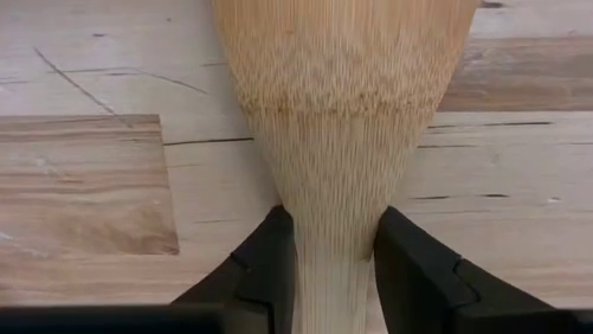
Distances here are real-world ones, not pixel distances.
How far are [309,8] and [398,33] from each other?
17 mm

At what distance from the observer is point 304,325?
10.2cm

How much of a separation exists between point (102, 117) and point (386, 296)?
0.074 metres

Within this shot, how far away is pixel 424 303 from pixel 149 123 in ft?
0.216

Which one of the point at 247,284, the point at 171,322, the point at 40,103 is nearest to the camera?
the point at 171,322

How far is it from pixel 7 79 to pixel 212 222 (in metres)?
0.055

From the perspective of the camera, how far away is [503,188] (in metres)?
0.081

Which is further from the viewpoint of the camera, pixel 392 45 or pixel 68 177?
pixel 68 177

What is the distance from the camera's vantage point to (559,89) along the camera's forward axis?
0.238ft

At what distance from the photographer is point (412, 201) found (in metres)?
0.086

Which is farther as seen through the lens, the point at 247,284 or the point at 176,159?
the point at 176,159

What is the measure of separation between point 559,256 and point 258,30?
0.084 metres

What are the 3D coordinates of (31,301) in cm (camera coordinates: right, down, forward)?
(-7.7, 3.9, 11.1)

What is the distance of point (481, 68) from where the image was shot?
7.2 cm

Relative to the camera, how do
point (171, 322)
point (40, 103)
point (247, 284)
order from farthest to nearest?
point (40, 103)
point (247, 284)
point (171, 322)

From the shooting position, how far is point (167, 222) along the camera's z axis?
0.094 metres

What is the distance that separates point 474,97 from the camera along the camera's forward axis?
2.90 inches

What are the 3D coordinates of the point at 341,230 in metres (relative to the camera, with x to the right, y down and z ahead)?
(0.010, 0.015, 0.089)

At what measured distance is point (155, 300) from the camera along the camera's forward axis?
4.18 inches

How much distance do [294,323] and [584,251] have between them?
7.3 cm

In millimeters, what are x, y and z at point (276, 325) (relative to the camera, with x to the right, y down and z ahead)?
(-4, 27, 67)

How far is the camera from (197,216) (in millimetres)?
92
